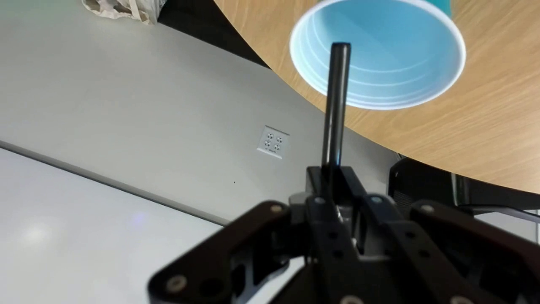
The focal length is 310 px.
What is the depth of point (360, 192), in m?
0.137
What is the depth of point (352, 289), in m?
0.073
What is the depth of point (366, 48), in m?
0.223
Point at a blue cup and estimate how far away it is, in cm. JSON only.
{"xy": [402, 34], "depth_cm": 21.3}
